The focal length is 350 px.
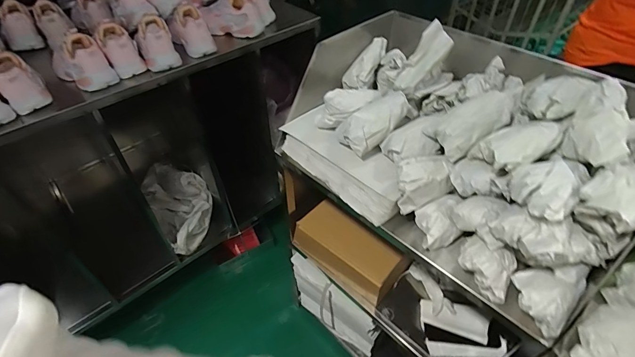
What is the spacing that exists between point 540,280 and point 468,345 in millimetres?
372

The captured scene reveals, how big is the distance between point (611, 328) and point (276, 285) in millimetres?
1138

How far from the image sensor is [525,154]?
1.707ft

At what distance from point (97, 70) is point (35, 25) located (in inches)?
13.73

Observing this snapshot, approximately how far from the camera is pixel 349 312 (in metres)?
1.001

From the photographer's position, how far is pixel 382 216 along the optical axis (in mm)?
637

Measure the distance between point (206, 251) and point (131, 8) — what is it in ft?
2.813

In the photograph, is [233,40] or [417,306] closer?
[417,306]

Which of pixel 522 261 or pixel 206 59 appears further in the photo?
pixel 206 59

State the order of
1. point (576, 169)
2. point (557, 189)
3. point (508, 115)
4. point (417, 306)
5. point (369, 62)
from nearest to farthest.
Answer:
point (557, 189)
point (576, 169)
point (508, 115)
point (369, 62)
point (417, 306)

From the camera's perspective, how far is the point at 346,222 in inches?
37.67

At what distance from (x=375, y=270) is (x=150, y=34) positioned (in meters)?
0.763

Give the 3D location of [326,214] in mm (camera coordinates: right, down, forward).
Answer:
(25, 100, 976)

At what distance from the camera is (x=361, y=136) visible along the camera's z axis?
660 mm

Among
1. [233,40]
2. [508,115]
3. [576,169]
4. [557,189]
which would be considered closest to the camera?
[557,189]

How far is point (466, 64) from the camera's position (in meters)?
0.863

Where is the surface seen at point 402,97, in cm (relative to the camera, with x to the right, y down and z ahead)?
(16.7, -15.9, 69.2)

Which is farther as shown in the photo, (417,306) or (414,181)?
(417,306)

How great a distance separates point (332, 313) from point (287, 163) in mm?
545

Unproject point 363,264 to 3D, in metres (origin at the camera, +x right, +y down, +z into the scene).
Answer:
(0.112, 0.210, 0.858)

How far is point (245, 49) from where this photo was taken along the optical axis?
3.193 ft

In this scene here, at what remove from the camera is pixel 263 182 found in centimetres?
149.7

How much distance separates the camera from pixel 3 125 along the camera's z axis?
2.309 ft
